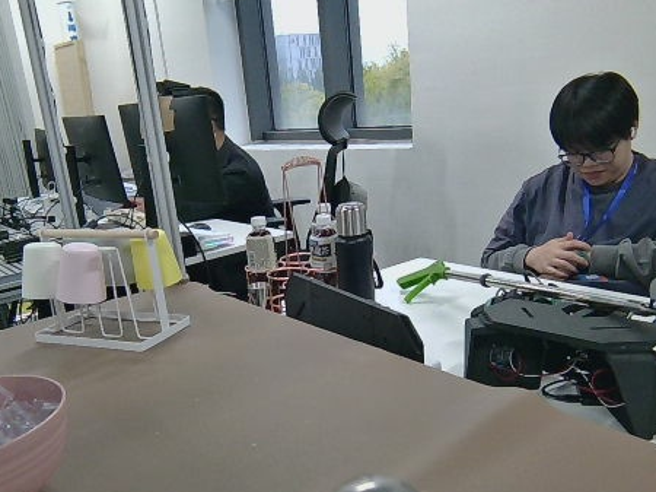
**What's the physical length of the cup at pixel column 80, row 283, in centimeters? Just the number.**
9.5

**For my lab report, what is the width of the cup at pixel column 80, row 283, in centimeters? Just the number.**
6.5

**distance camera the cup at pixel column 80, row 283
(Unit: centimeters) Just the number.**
104.9

